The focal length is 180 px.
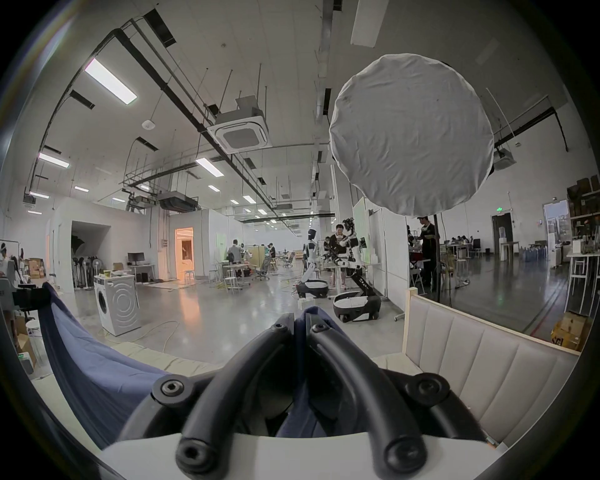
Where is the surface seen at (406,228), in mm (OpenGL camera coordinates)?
(1437, 156, -2122)

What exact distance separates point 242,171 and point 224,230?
105.09 inches

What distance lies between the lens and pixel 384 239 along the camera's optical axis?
307.7 centimetres

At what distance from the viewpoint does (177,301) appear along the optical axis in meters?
3.523

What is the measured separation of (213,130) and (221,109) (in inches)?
95.39

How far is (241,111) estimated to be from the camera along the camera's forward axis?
2461 millimetres

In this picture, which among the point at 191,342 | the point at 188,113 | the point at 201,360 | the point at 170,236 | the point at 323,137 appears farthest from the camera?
the point at 170,236

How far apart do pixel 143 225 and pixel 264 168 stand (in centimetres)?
585.3

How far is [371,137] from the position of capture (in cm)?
70.6

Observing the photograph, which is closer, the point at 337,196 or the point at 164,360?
the point at 164,360

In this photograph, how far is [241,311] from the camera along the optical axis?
3.190m

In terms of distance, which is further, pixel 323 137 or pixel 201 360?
pixel 323 137

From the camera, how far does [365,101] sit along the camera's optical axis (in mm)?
593

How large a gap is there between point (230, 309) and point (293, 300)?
1.399m

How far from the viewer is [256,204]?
7150 millimetres

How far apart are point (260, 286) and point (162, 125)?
607.1cm

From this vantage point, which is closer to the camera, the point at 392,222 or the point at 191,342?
the point at 191,342

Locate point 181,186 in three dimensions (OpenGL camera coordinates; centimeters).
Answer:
(-494.8, 223.0, -607.2)

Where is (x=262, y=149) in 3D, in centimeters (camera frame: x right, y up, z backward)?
(-145.0, 345.4, -610.6)

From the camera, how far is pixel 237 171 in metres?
4.918

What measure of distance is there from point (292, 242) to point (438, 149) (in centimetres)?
643.3

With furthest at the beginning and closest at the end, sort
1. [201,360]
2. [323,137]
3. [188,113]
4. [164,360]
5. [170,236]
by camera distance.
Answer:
[170,236]
[323,137]
[188,113]
[201,360]
[164,360]

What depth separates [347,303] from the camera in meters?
2.400
